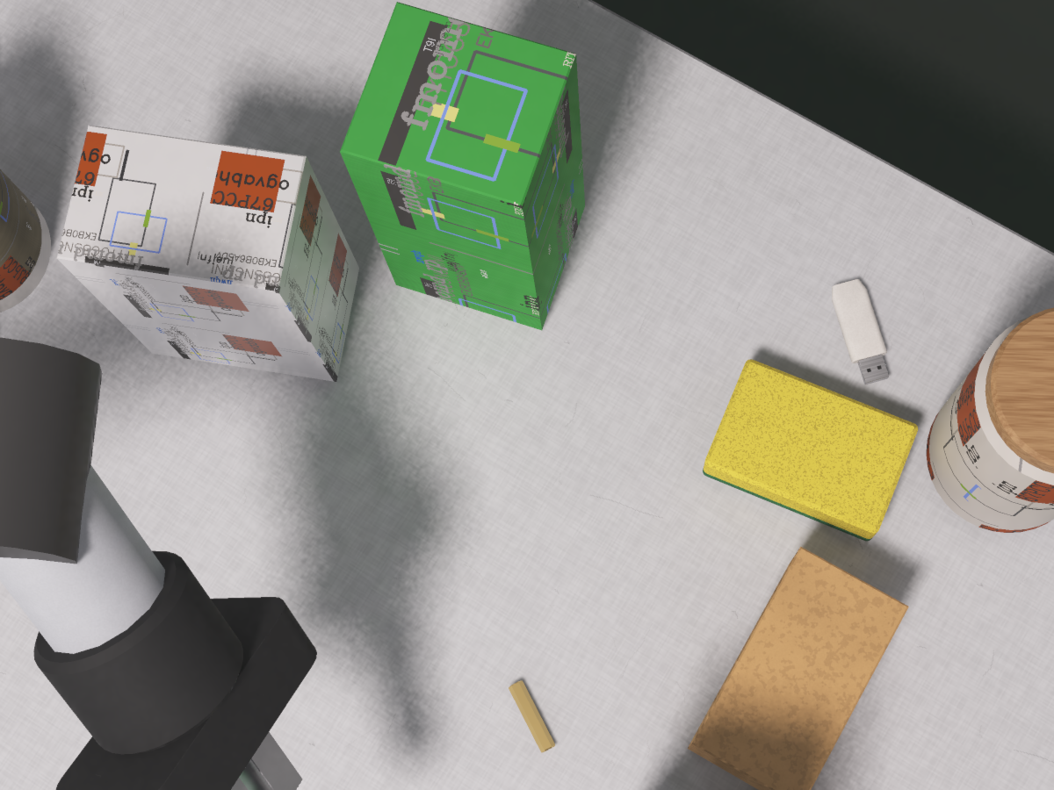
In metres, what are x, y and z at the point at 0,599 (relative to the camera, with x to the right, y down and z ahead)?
(-0.259, 0.101, 0.873)

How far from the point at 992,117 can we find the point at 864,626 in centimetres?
53.7

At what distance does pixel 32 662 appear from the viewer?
865mm

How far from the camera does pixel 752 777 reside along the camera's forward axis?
0.780 m

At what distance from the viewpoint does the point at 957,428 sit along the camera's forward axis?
78.1cm

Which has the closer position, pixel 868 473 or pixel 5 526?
pixel 5 526

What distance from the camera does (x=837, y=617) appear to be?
79.4 cm

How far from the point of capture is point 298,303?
77.7cm

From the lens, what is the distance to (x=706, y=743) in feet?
2.573

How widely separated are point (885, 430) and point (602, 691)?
0.601 feet

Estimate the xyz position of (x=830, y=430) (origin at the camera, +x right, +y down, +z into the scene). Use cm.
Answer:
(14.4, 1.7, 84.3)

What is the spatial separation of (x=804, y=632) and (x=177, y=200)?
333 millimetres

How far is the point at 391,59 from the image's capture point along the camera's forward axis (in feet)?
2.384

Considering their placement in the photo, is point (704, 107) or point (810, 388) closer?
point (810, 388)

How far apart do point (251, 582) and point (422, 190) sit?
241mm

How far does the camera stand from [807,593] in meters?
0.797

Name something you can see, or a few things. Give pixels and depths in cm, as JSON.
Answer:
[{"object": "box", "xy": [798, 676], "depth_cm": 78.9}]

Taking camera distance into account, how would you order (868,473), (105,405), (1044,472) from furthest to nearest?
(105,405), (868,473), (1044,472)
